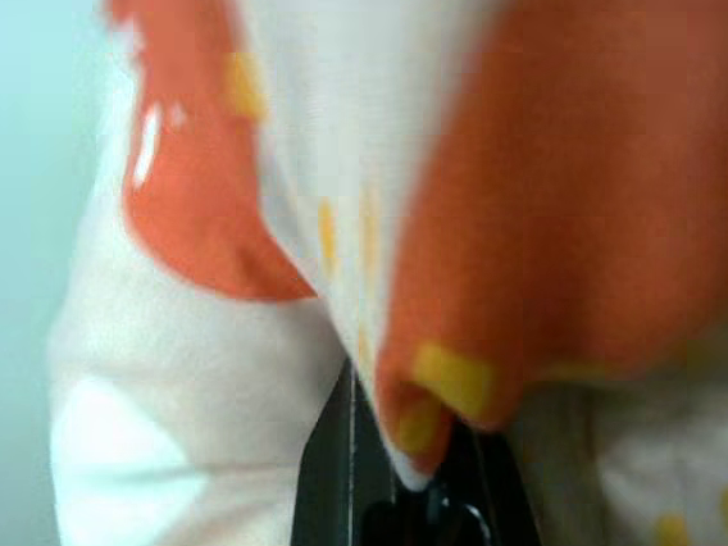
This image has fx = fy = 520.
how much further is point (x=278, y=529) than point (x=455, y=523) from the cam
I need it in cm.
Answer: 2.8 centimetres.
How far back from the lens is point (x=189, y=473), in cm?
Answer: 9.6 centimetres.
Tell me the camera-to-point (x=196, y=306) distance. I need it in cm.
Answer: 9.4 centimetres.
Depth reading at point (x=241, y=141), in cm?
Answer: 8.4 centimetres.
